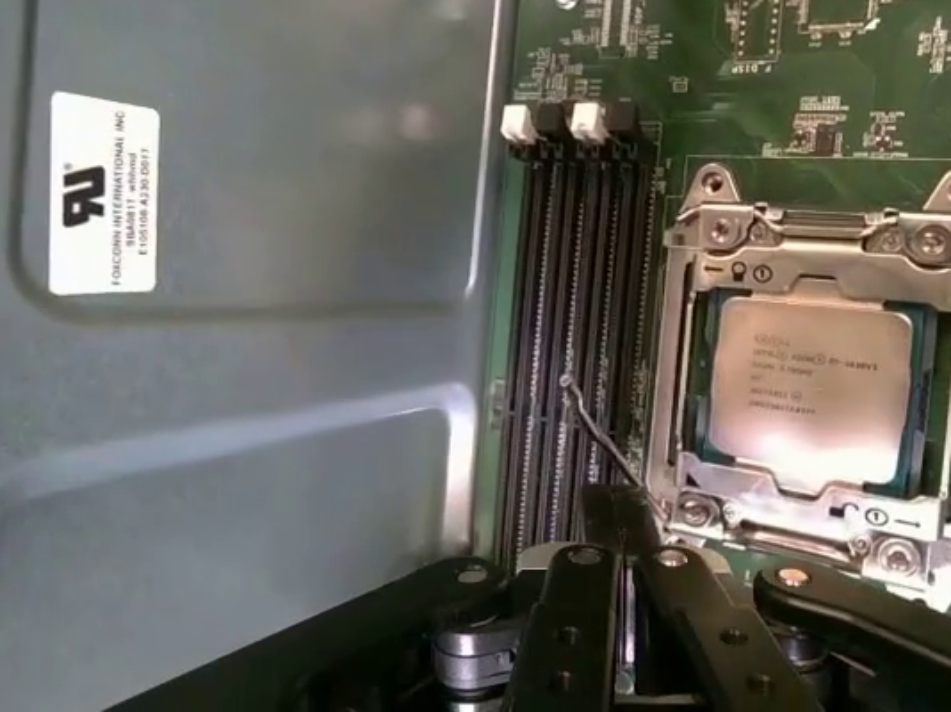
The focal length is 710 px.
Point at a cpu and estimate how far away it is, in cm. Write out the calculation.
Location: (811, 387)
Endpoints: (712, 389), (909, 401)
Size in the image = sqrt((909 - 712)^2 + (401 - 389)^2) = 197 px
Real size ≈ 4.3 cm
Distance from the camera = focal length * real size / size in the image = 710 * 4.3 / 197 = 15.5 cm
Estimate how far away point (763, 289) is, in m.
0.165
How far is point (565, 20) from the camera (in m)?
0.195
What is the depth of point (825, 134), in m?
0.165
